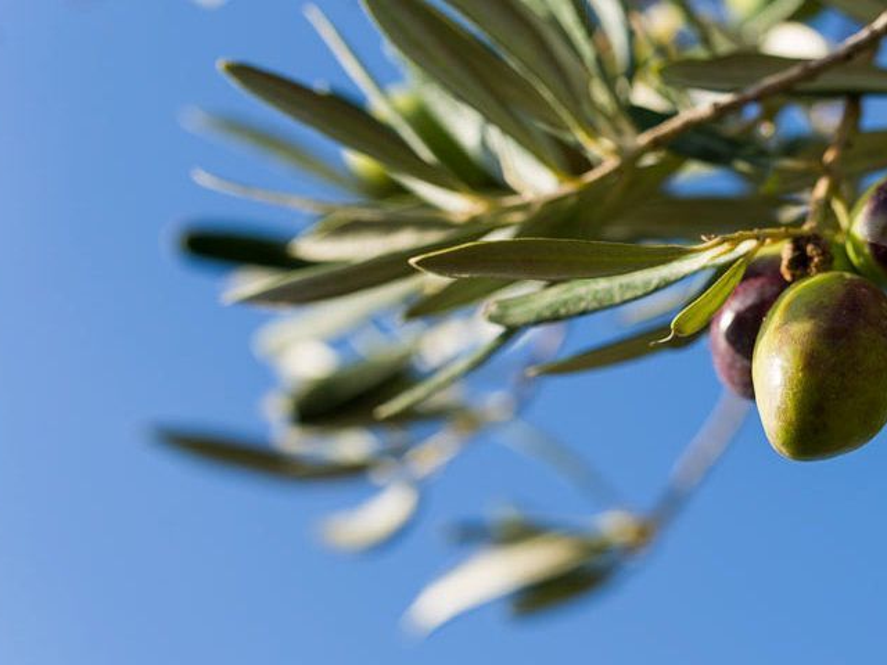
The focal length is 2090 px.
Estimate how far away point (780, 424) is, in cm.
23.3
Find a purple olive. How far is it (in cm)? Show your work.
Location: (744, 323)
Endpoints: (726, 387), (767, 256)
Span in pixels = sqrt((767 - 726)^2 + (387 - 256)^2) = 137 px
True span: about 1.7 cm
Depth = focal length * true span / span in pixels = 2090 * 1.7 / 137 = 25.9 cm
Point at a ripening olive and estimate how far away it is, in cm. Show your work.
Location: (829, 366)
Endpoints: (803, 459), (854, 275)
Span in pixels = sqrt((854 - 803)^2 + (459 - 275)^2) = 191 px
True span: about 2.1 cm
Depth = focal length * true span / span in pixels = 2090 * 2.1 / 191 = 23.0 cm
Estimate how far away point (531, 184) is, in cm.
31.9
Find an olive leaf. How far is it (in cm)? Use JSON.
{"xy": [817, 86], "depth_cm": 29.9}
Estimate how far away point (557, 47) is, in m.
0.30
